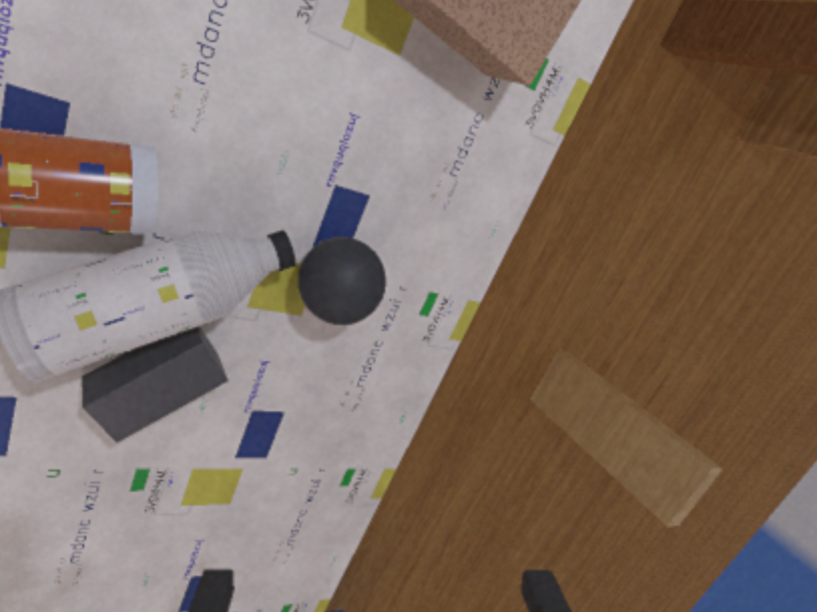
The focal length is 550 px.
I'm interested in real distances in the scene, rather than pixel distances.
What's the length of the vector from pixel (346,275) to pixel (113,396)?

7.9 in.

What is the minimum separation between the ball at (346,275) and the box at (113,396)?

3.4 in.

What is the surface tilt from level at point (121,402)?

1°.

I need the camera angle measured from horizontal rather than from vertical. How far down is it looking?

48°.

